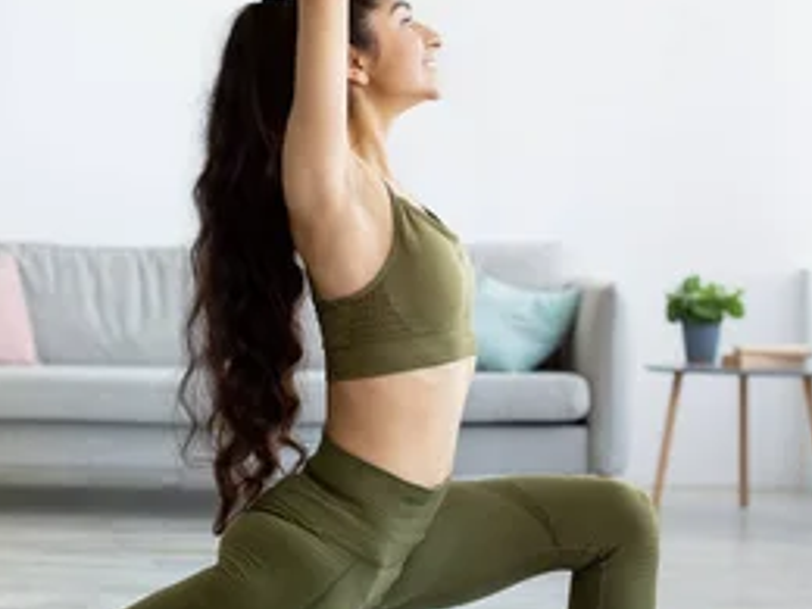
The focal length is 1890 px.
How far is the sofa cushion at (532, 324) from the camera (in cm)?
536.3
